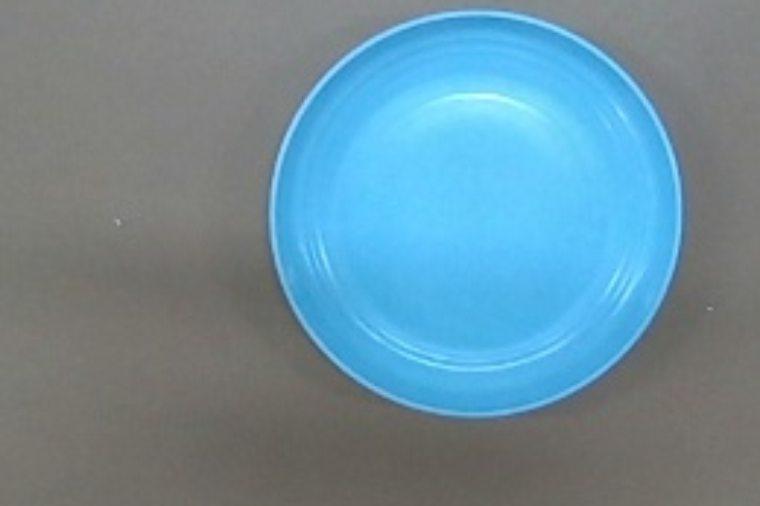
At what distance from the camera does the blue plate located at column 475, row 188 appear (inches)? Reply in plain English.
The estimated depth of the blue plate located at column 475, row 188 from the camera is 22.0 inches.
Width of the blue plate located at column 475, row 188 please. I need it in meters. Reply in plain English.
The blue plate located at column 475, row 188 has a width of 0.197 meters.
